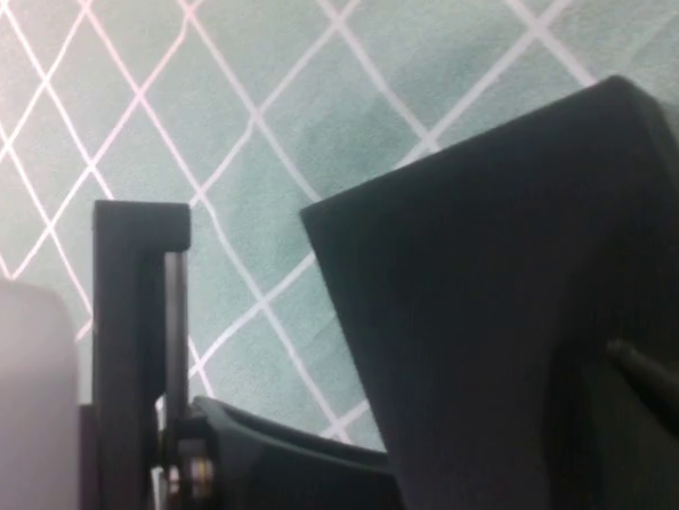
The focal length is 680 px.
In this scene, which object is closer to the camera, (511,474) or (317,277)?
(511,474)

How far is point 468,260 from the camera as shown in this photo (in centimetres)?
14.5

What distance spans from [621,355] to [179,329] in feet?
0.281

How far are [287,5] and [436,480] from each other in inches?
5.95

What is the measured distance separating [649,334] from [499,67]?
0.086 m

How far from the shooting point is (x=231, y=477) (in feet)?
0.412

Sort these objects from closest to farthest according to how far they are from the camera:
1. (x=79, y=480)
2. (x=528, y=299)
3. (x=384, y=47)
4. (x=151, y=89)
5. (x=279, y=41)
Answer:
1. (x=79, y=480)
2. (x=528, y=299)
3. (x=384, y=47)
4. (x=279, y=41)
5. (x=151, y=89)

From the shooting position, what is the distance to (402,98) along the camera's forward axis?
0.197 metres

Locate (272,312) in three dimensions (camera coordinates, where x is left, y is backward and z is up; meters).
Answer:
(0.022, -0.228, -0.019)

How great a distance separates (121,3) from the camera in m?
0.264

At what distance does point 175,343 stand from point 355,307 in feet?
0.136

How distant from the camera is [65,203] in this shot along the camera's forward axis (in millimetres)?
291

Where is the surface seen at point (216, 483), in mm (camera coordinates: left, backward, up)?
(22, -125, -42)

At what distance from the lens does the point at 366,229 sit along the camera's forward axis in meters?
0.156

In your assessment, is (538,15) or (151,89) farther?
(151,89)

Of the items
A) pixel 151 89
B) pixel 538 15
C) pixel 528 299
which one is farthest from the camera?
pixel 151 89

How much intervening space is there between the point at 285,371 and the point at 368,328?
0.248 feet

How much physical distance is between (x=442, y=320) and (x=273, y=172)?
0.097 meters

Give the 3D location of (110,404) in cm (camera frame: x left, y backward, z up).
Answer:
(4.1, -12.2, -2.7)

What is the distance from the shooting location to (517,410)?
0.462ft

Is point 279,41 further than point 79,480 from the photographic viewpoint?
Yes

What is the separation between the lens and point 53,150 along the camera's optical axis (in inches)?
11.57

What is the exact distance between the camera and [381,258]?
0.155 metres
